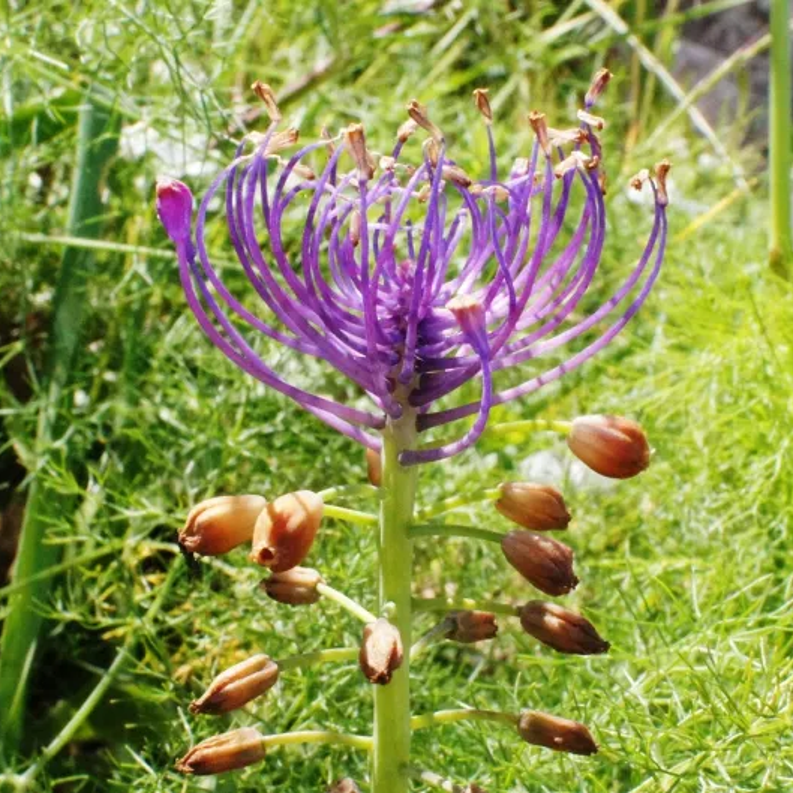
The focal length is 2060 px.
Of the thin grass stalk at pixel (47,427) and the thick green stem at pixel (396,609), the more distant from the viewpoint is the thin grass stalk.
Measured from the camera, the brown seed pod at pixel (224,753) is 17.4 cm away.
